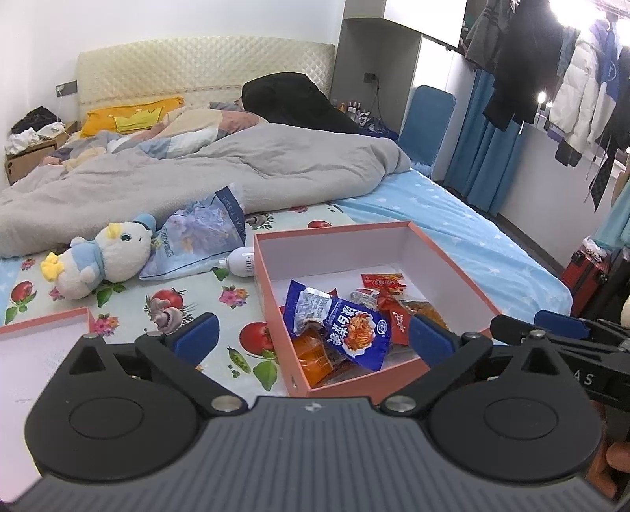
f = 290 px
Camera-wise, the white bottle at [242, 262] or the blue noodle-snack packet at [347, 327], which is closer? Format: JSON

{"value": "blue noodle-snack packet"}

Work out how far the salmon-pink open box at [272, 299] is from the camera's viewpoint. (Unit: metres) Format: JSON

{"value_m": 0.406}

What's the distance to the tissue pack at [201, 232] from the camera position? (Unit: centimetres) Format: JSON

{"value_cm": 56.9}

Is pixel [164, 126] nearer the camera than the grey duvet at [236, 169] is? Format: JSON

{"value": false}

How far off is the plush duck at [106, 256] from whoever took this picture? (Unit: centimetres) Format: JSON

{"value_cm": 45.3}

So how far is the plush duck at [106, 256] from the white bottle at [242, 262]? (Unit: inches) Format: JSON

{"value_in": 10.7}

